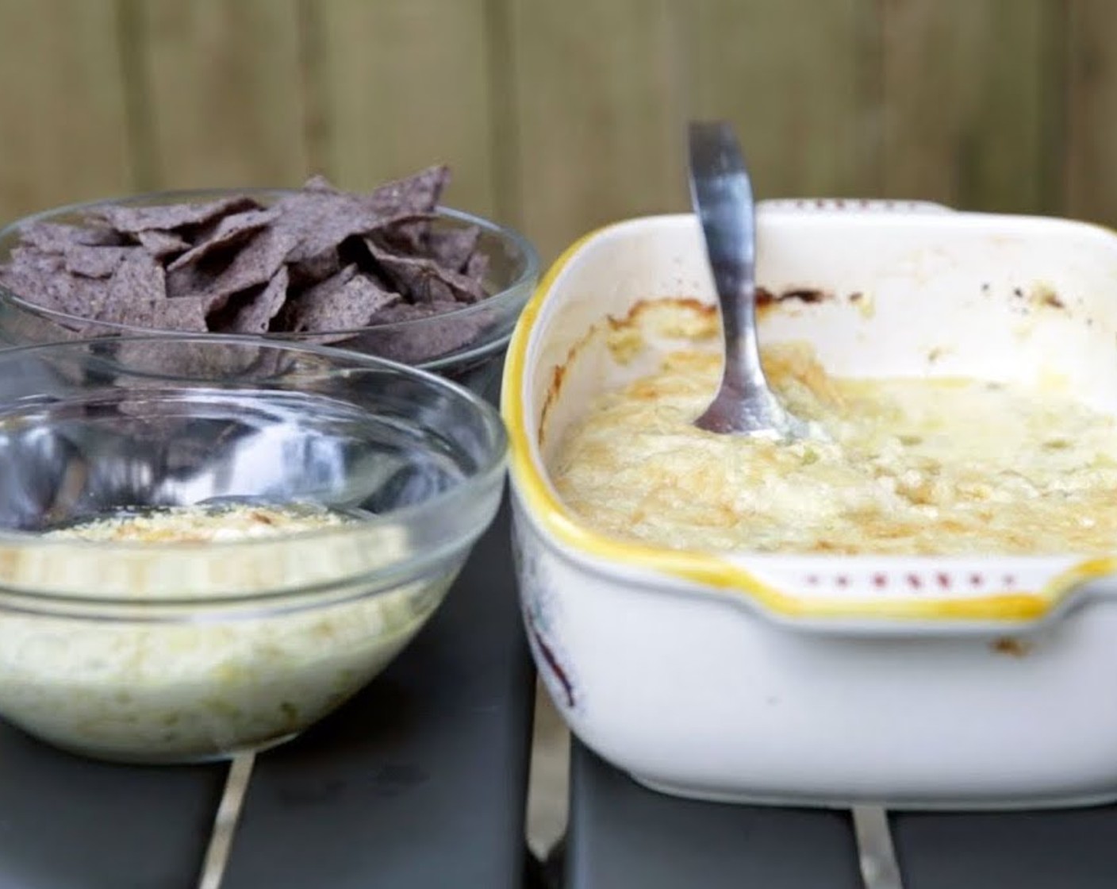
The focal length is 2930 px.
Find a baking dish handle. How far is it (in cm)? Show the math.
Position in the image: (853, 205)
Endpoints: (756, 205), (953, 209)
Span in pixels = √((953 - 756)² + (209 - 205)²) = 197 px
Actual span ≈ 8.0 cm
Distance from the camera = focal length · actual span / span in pixels = 2930 · 8.0 / 197 = 119.0 cm
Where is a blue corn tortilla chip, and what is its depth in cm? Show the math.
Position in the image: (171, 215)
Endpoints: (93, 217), (258, 205)
Span in pixels = √((258 - 93)² + (217 - 205)²) = 165 px
Actual span ≈ 6.5 cm
Distance from the camera = focal length · actual span / span in pixels = 2930 · 6.5 / 165 = 115.4 cm
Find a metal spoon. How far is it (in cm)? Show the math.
Position in the image: (733, 286)
Endpoints: (713, 121), (755, 434)
Span in pixels = √((755 - 713)² + (434 - 121)²) = 316 px
Actual span ≈ 12.3 cm
Distance from the camera = focal length · actual span / span in pixels = 2930 · 12.3 / 316 = 114.0 cm
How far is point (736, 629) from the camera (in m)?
0.868
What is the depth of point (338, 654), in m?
0.921
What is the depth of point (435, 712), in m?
0.978
